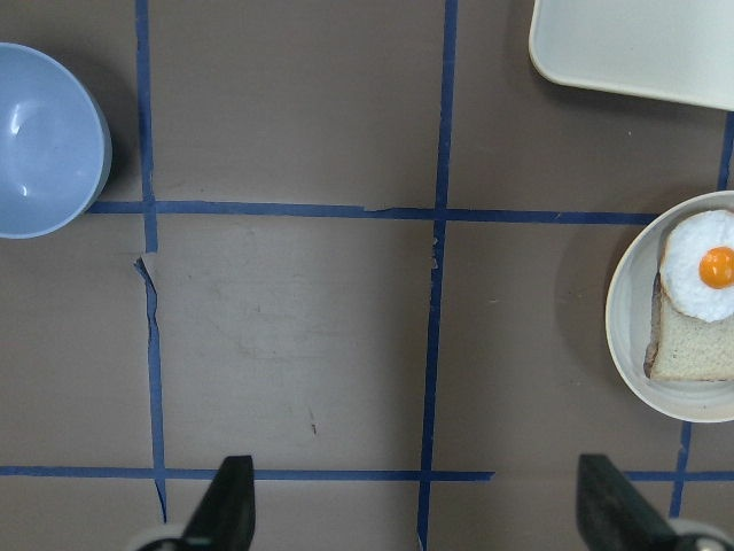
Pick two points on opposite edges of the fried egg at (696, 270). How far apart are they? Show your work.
Actual span ≈ 8.5 cm
Edge pixels: (696, 215), (696, 317)
Span in pixels = 317 - 215 = 102 px
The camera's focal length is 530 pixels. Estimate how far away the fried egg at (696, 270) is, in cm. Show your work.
Depth = focal length · actual span / span in pixels = 530 · 8.5 / 102 = 44.2 cm
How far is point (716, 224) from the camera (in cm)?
43.3
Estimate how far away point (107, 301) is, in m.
0.449
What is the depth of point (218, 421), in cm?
47.1
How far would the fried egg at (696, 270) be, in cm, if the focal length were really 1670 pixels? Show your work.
Depth = focal length · actual span / span in pixels = 1670 · 8.5 / 102 = 139.2 cm
